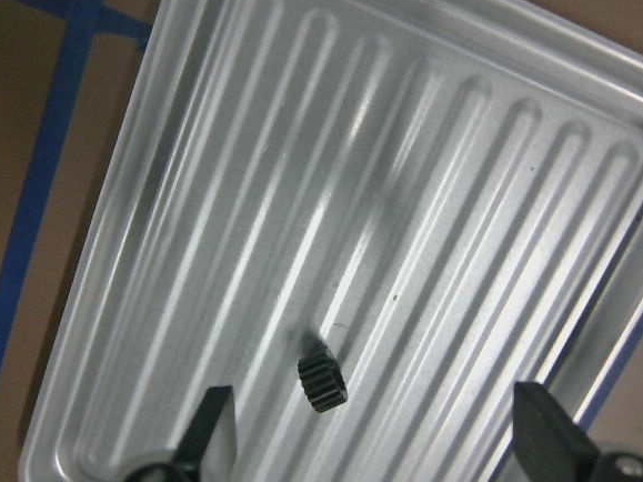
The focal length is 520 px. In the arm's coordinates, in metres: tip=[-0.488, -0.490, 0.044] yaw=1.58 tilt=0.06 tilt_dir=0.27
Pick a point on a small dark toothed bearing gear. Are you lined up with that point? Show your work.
Small dark toothed bearing gear: at (320, 371)
Going straight down, the gripper lands at: (361, 340)
Gap right in the image ≈ -0.016 m
Gap up in the image ≈ -0.004 m
Image right, in the arm's axes = (cos(yaw), sin(yaw)) = (cos(1.58), sin(1.58)) = (-0.009, 1.000)
Image up, in the arm's axes = (-sin(yaw), cos(yaw)) = (-1.000, -0.009)
Move = gap right × image right + gap up × image up = -0.016 × (-0.009, 1.000) + (-0.004) × (-1.000, -0.009) = (0.004, -0.016) m
Target = tip + move = (-0.488, -0.490) + (0.004, -0.016) = (-0.484, -0.506) m
Length of the move = √(0.004² + (-0.016)²) = 0.016 m
Lined up (within 0.02 m)? 0.016 < 0.02, so yes
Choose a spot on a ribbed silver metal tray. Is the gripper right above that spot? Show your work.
Ribbed silver metal tray: at (377, 157)
Going straight down, the gripper lands at: (361, 340)
Gap right in the image ≈ 0.007 m
Gap up in the image ≈ 0.073 m
Image right, in the arm's axes = (cos(yaw), sin(yaw)) = (cos(1.58), sin(1.58)) = (-0.009, 1.000)
Image up, in the arm's axes = (-sin(yaw), cos(yaw)) = (-1.000, -0.009)
Move = gap right × image right + gap up × image up = 0.007 × (-0.009, 1.000) + 0.073 × (-1.000, -0.009) = (-0.073, 0.006) m
Target = tip + move = (-0.488, -0.490) + (-0.073, 0.006) = (-0.561, -0.484) m
Length of the move = √((-0.073)² + 0.006²) = 0.073 m
Lined up (within 0.02 m)? 0.073 ≥ 0.02, so no
